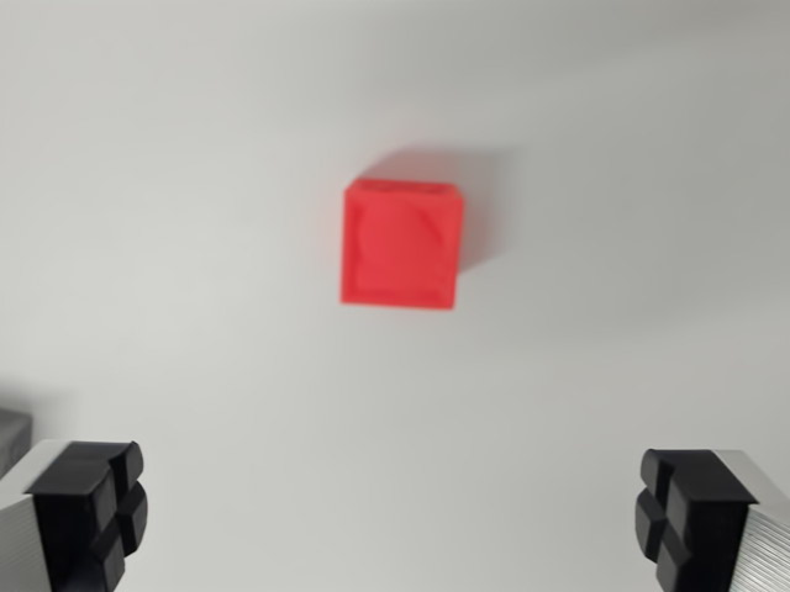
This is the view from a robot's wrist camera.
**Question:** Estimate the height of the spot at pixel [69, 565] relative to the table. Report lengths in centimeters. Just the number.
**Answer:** 25.6

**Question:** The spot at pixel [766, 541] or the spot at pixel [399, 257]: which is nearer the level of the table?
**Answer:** spot at pixel [399, 257]

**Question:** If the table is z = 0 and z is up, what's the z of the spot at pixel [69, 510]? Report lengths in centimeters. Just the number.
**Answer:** 25.6

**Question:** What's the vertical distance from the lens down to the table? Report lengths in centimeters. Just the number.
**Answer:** 33.2

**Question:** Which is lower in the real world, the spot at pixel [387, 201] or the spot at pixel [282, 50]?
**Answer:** spot at pixel [282, 50]

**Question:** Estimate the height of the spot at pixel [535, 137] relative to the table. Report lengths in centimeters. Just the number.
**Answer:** 0.0

